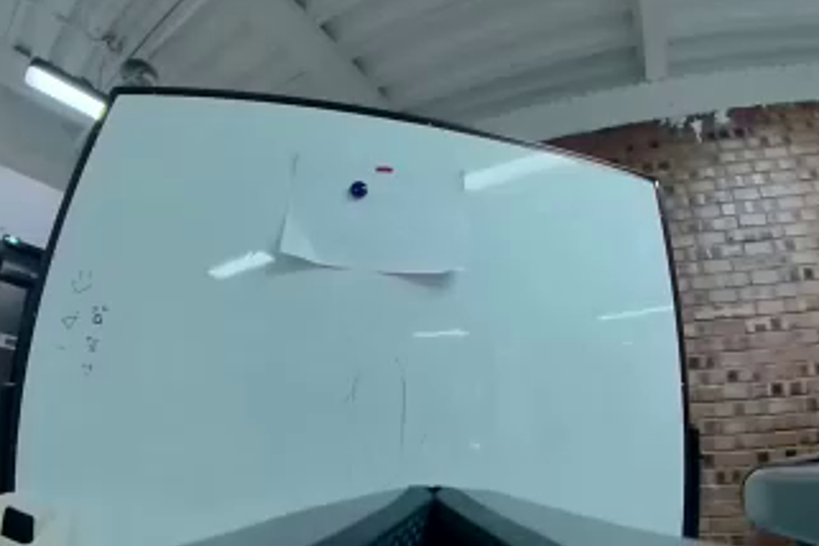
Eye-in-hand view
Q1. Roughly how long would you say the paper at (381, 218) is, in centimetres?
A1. I make the paper at (381, 218) about 29.2 centimetres.

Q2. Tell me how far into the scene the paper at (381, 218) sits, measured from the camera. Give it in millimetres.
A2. It's roughly 610 millimetres from the lens.

